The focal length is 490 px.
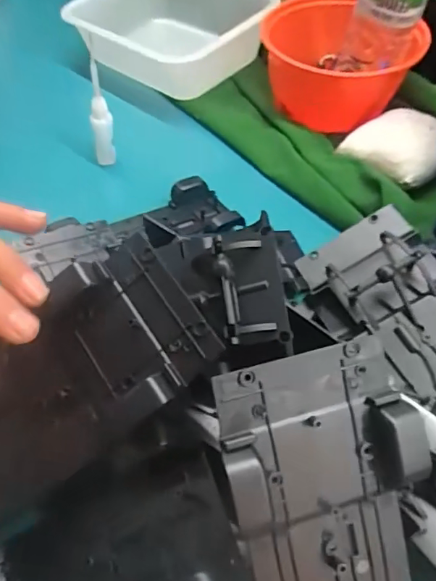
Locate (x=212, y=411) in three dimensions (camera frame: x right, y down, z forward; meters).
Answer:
(-0.003, 0.060, 0.236)

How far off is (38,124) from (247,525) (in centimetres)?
75.2

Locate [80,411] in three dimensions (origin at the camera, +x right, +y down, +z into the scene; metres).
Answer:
(-0.066, 0.059, 0.225)

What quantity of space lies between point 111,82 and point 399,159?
1.250 feet

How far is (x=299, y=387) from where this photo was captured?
0.618 feet

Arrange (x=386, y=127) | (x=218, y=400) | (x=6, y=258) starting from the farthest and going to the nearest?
1. (x=386, y=127)
2. (x=6, y=258)
3. (x=218, y=400)

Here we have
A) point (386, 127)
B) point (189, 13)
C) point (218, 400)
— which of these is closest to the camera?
point (218, 400)

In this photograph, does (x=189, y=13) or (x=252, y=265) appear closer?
(x=252, y=265)

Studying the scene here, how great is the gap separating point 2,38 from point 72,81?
0.200 m

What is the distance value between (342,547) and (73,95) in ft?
2.234

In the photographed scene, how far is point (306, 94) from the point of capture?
624mm

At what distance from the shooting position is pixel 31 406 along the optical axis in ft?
0.765

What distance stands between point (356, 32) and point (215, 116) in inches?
6.52

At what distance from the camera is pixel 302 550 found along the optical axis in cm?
19.0

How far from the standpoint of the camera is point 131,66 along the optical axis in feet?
2.280

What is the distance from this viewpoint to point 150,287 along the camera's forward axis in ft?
0.731

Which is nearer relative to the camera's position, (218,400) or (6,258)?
(218,400)

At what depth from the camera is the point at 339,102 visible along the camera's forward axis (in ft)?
1.959

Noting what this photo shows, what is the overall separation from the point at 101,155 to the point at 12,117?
363 millimetres

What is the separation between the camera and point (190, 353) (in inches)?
8.21

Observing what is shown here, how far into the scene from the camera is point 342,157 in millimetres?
520

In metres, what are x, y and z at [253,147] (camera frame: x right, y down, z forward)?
(0.036, -0.148, 0.551)

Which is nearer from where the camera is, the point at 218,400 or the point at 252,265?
the point at 218,400
